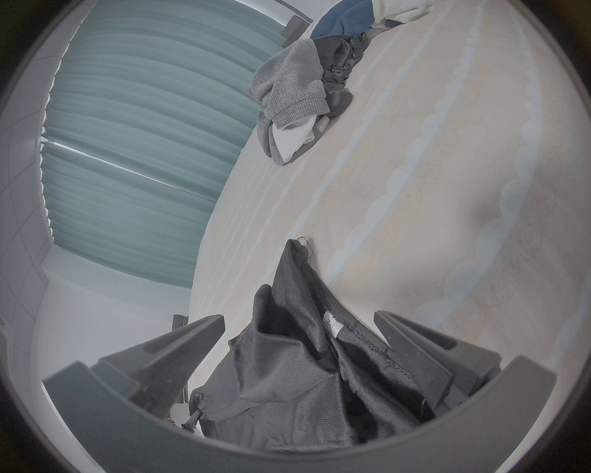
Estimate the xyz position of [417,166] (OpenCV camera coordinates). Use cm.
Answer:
(9.0, -5.2, 9.4)

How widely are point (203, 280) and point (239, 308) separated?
561 mm

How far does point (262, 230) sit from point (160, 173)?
1.58m

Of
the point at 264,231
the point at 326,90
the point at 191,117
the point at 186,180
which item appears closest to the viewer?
the point at 326,90

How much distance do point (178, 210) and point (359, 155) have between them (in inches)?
72.10

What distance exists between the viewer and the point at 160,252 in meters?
1.65

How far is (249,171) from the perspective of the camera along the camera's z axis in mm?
537

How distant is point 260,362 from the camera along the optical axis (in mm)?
134

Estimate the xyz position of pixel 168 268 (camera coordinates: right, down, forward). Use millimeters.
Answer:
(-1758, 445, 1842)

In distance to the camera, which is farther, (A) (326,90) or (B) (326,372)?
(A) (326,90)

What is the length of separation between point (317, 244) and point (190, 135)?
5.030 ft

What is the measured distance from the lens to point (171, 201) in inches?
53.21

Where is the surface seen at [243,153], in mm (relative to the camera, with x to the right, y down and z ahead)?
(-319, -515, 900)

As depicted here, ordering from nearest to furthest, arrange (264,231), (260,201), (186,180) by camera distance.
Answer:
(264,231) < (260,201) < (186,180)

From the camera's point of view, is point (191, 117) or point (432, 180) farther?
point (191, 117)

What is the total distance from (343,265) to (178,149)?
162.3cm

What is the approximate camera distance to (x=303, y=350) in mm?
103

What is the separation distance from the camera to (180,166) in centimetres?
117.9

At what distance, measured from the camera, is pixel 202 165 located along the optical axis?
1.26 metres

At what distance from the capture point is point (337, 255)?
0.443ft

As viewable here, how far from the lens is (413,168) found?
0.10 metres

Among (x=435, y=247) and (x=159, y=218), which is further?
(x=159, y=218)

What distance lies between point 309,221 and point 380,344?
13.4cm
